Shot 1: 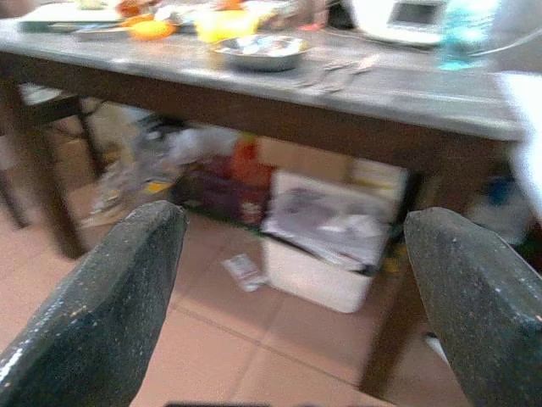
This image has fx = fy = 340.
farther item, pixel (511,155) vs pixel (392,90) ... pixel (392,90)
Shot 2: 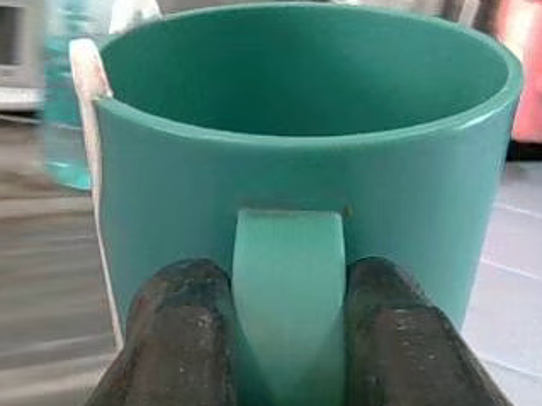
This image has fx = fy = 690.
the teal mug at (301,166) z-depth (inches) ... 3.7
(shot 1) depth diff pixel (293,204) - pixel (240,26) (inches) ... 15.3
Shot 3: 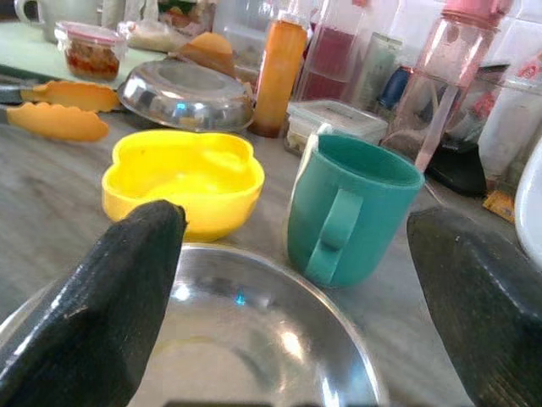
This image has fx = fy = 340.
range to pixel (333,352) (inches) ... 7.0
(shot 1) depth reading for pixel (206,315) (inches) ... 39.8
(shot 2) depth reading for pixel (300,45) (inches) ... 6.6
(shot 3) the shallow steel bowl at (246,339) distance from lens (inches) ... 7.3
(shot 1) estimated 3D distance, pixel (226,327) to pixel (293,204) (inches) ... 15.9
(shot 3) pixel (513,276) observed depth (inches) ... 2.4
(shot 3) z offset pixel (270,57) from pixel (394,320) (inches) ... 8.2
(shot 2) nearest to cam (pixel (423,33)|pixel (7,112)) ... pixel (423,33)
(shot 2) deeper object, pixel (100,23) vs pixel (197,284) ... pixel (100,23)
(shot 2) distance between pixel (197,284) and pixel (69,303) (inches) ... 9.8
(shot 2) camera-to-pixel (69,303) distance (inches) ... 12.4
